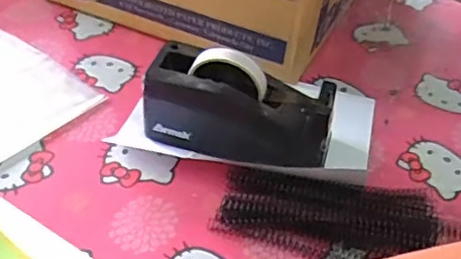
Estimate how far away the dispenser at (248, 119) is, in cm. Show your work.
Edges: (143, 87), (329, 124)
True size ~ 20.5 cm
Apparent size = sqrt((329 - 143)**2 + (124 - 87)**2) = 190 px
Focal length ~ 560 px
Distance = focal length * true size / apparent size = 560 * 20.5 / 190 = 60.4 cm
